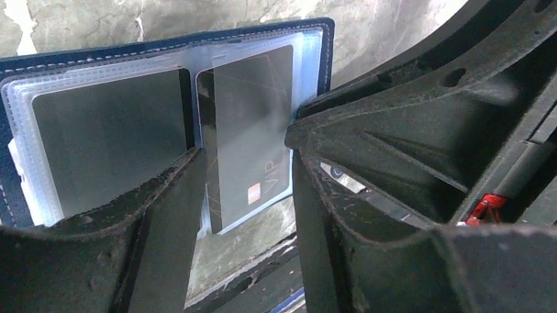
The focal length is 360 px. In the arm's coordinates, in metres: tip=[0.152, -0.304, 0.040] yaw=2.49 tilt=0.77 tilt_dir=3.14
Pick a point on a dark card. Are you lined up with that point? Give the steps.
Dark card: pixel (243, 94)
Where the gripper would land if lowered straight down: (234, 137)
Offset right in the image ≈ 0.006 m
Offset up in the image ≈ 0.021 m
Image right, in the arm's axes = (cos(yaw), sin(yaw)) = (cos(2.49), sin(2.49)) = (-0.795, 0.606)
Image up, in the arm's axes = (-sin(yaw), cos(yaw)) = (-0.606, -0.795)
Move = offset right · image right + offset up · image up = 0.006 · (-0.795, 0.606) + 0.021 · (-0.606, -0.795) = (-0.017, -0.013) m
New position = tip + move = (0.152, -0.304) + (-0.017, -0.013) = (0.135, -0.317) m
Length of the move = √((-0.017)² + (-0.013)²) = 0.021 m
Lined up (within 0.02 m)? 0.021 ≥ 0.02, so no
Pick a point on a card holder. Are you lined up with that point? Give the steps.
Card holder: pixel (72, 129)
Where the gripper would land if lowered straight down: (234, 137)
Offset right in the image ≈ -0.064 m
Offset up in the image ≈ 0.021 m
Image right, in the arm's axes = (cos(yaw), sin(yaw)) = (cos(2.49), sin(2.49)) = (-0.795, 0.606)
Image up, in the arm's axes = (-sin(yaw), cos(yaw)) = (-0.606, -0.795)
Move = offset right · image right + offset up · image up = -0.064 · (-0.795, 0.606) + 0.021 · (-0.606, -0.795) = (0.038, -0.055) m
New position = tip + move = (0.152, -0.304) + (0.038, -0.055) = (0.190, -0.359) m
Length of the move = √(0.038² + (-0.055)²) = 0.067 m
Lined up (within 0.02 m)? 0.067 ≥ 0.02, so no
